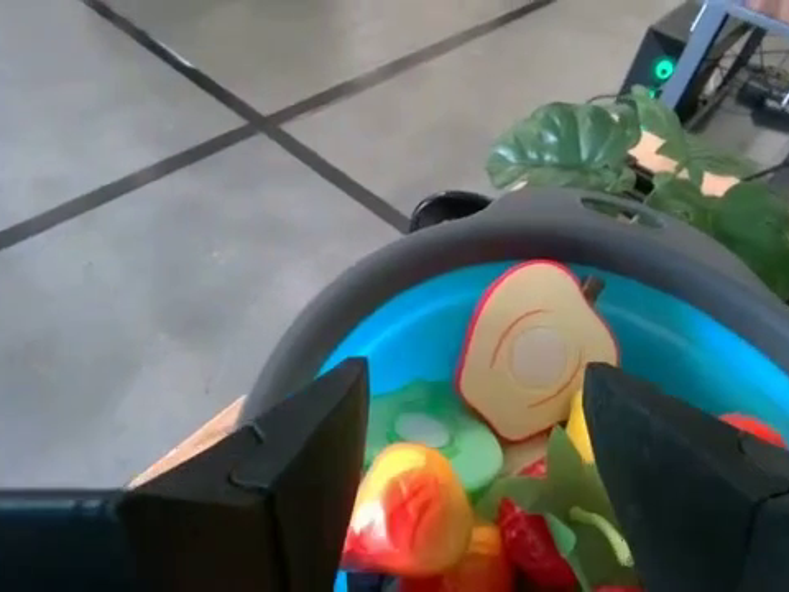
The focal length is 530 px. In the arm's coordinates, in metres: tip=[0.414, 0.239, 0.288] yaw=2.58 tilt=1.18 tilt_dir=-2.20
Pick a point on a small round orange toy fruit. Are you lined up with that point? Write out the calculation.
Small round orange toy fruit: at (413, 512)
Where the gripper would land if it went straight down: (453, 460)
Error right in the image ≈ -0.010 m
Error up in the image ≈ -0.013 m
Image right, in the arm's axes = (cos(yaw), sin(yaw)) = (cos(2.58), sin(2.58)) = (-0.846, 0.533)
Image up, in the arm's axes = (-sin(yaw), cos(yaw)) = (-0.533, -0.846)
Move = error right × image right + error up × image up = -0.010 × (-0.846, 0.533) + (-0.013) × (-0.533, -0.846) = (0.015, 0.006) m
Target = tip + move = (0.414, 0.239) + (0.015, 0.006) = (0.429, 0.245) m
Length of the move = √(0.015² + 0.006²) = 0.016 m
Lined up (within 0.02 m)? 0.016 < 0.02, so yes
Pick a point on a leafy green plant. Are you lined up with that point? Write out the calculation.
Leafy green plant: at (566, 147)
Where the gripper would land if it went straight down: (453, 460)
Error right in the image ≈ 0.066 m
Error up in the image ≈ 0.187 m
Image right, in the arm's axes = (cos(yaw), sin(yaw)) = (cos(2.58), sin(2.58)) = (-0.846, 0.533)
Image up, in the arm's axes = (-sin(yaw), cos(yaw)) = (-0.533, -0.846)
Move = error right × image right + error up × image up = 0.066 × (-0.846, 0.533) + 0.187 × (-0.533, -0.846) = (-0.156, -0.123) m
Target = tip + move = (0.414, 0.239) + (-0.156, -0.123) = (0.258, 0.116) m
Length of the move = √((-0.156)² + (-0.123)²) = 0.199 m
Lined up (within 0.02 m)? 0.199 ≥ 0.02, so no
